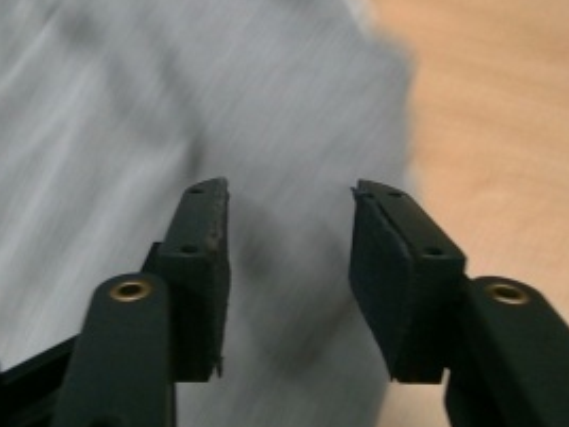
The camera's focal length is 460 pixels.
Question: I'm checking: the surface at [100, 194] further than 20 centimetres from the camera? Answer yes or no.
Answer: no

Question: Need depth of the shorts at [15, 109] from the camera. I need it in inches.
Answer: 6.2 inches, roughly.

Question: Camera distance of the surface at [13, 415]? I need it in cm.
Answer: Maybe 5.9 centimetres.

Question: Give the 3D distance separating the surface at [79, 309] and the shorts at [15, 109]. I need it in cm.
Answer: Around 8.9 centimetres, point to point.

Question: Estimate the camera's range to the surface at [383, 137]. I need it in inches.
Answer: Looks like 5.8 inches.

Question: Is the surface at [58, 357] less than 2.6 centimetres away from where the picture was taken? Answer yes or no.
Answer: no

